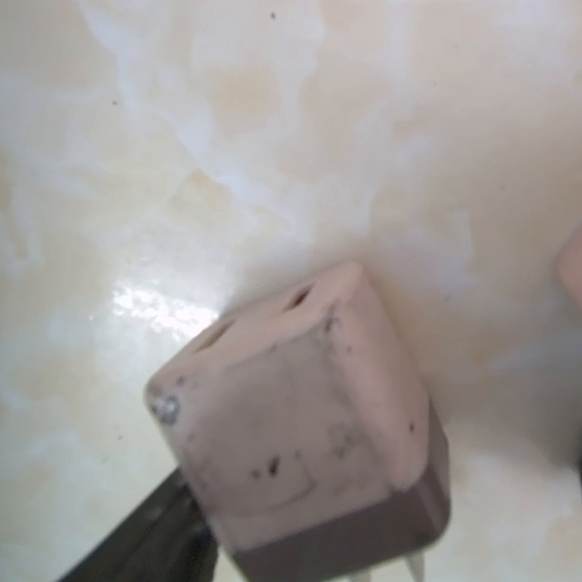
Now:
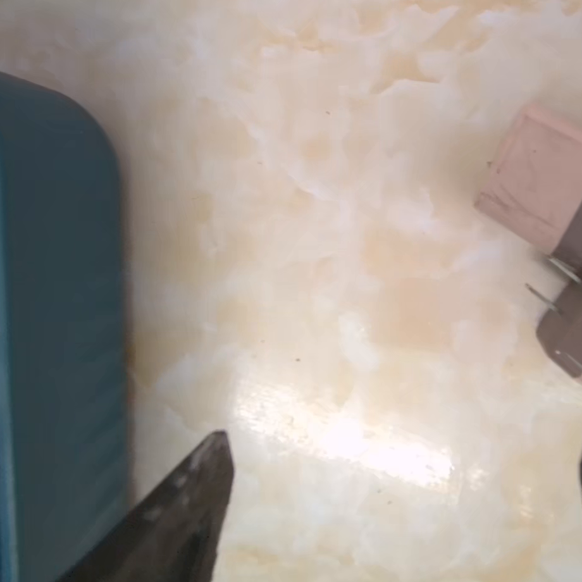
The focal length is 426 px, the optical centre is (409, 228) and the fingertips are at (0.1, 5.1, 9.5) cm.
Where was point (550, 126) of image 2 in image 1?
out of view
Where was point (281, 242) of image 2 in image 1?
[159, 270]
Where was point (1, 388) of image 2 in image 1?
out of view
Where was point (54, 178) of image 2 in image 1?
out of view
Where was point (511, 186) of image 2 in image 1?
out of view
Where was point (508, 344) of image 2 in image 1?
[564, 502]
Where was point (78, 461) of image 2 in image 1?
out of view
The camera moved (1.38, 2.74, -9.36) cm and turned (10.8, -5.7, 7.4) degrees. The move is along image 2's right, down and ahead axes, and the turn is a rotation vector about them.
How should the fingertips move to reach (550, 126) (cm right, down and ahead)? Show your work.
Same point in image 1: out of view, so can't triangulate
Depth by eye ~ 14.8 cm
Right of the camera ~ 4.9 cm
Down from the camera ~ -3.3 cm
Offset = (right, down, depth) - fingertips = (4.9, -3.3, 14.8) - (0.1, 5.1, 9.5) = (4.8, -8.4, 5.3) cm
Between the fingers? no
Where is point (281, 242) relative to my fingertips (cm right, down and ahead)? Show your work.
Same point in image 1: (159, 270)
Lens distortion: small
With the camera's turn undone = (159, 270) rotated by (-10.8, 5.7, -7.4) degrees = (216, 379)
Shift in y = 379 - 242 = 137 px
Pixels from centre = 379 - 228 = 151 px
Depth = (focal length * move down - pixels from centre * move ahead) / shift = (426 * 2.74 - 151 * (-9.36)) / 137 = (1167.24 - (-1413.36)) / 137 = 2580.6 / 137 = 18.8 cm
Right of the camera = (x - centre x) * depth / focal length = (281 - 409) * 18.8 / 426 = -5.6 cm
Down from the camera = (y - centre y) * depth / focal length = (242 - 228) * 18.8 / 426 = 0.6 cm
Offset = (right, down, depth) - fingertips = (-5.6, 0.6, 18.8) - (0.1, 5.1, 9.5) = (-5.7, -4.5, 9.3) cm
Between the fingers? no
